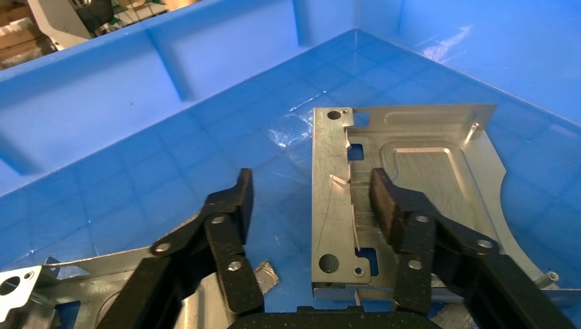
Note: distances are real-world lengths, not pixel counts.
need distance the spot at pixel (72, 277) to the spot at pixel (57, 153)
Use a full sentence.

The estimated distance from the spot at pixel (57, 153) to the spot at pixel (72, 277) is 11.5cm.

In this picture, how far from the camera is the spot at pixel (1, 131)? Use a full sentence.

The estimated depth of the spot at pixel (1, 131) from the camera is 20.4cm.

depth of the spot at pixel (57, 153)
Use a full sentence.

Seen from the camera, the spot at pixel (57, 153) lies at a depth of 23.3cm.

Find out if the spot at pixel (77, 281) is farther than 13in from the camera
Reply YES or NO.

NO

